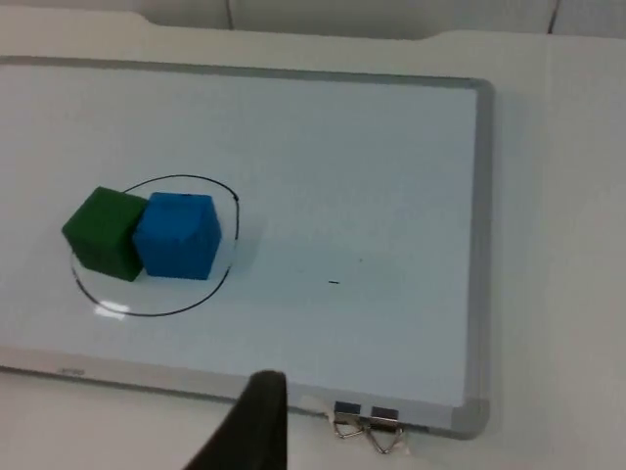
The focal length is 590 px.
The distance from the camera to the green cube at pixel (103, 234) is 46.6 centimetres.
Measured from the camera, the blue cube at pixel (178, 236) is 45.5 centimetres away.
Relative to the camera, the surface at (205, 196) sits at a depth of 48.1 centimetres.
As the crow flies, the blue cube at pixel (178, 236) to the green cube at pixel (103, 234) is 6.2 centimetres.
Looking at the surface at (248, 202) and the surface at (275, 441), what sits nearer the lens is the surface at (275, 441).
The distance from the camera to the surface at (123, 267) is 48.0 centimetres.
Relative to the camera, the surface at (389, 211) sits at a depth of 52.9 centimetres.
